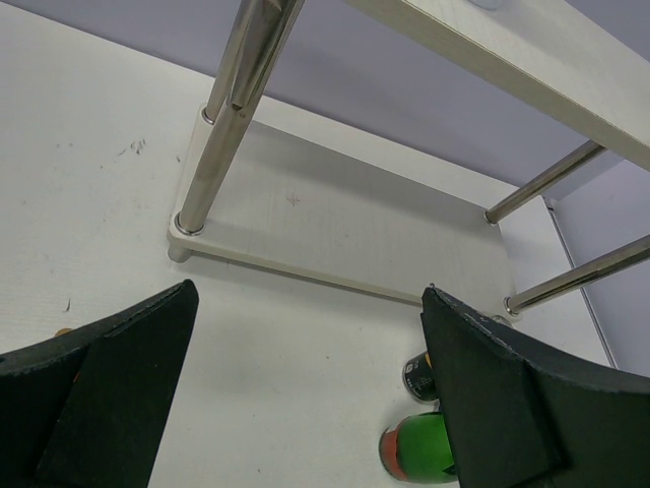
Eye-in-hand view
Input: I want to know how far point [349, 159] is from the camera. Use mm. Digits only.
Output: 563
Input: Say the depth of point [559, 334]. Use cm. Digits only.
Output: 71.0
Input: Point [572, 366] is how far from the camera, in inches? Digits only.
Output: 3.0
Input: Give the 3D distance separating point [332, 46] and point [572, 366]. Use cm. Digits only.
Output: 60.0
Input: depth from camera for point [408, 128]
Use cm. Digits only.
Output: 73.3
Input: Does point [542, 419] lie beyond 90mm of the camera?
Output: no
